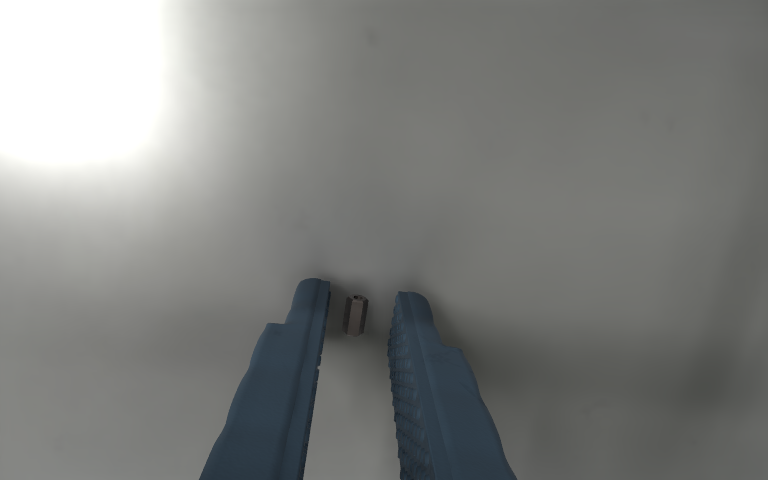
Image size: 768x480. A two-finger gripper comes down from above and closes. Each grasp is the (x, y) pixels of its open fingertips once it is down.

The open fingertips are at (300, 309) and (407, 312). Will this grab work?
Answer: Yes

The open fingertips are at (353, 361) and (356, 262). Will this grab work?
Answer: Yes

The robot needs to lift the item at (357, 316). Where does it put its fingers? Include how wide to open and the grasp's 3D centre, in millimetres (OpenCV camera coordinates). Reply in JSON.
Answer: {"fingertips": [[312, 311], [395, 314]], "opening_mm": 31, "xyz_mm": [-11, 27, 210]}

